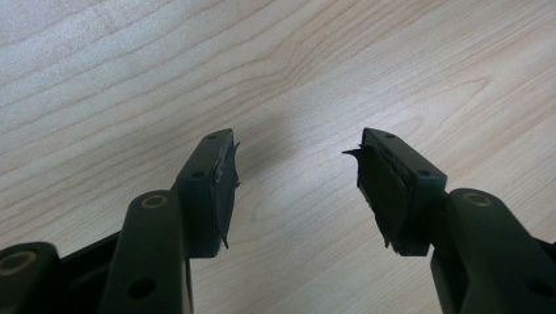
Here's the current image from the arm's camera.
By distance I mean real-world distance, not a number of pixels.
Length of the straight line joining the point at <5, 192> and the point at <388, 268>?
18.6 cm
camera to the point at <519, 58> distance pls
16.5 cm
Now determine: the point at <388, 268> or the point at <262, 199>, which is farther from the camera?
the point at <388, 268>
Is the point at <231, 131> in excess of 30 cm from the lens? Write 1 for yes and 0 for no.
0
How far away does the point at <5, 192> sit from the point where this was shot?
11.3 cm
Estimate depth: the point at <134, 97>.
12.0 cm
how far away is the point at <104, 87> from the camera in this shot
11.7 cm
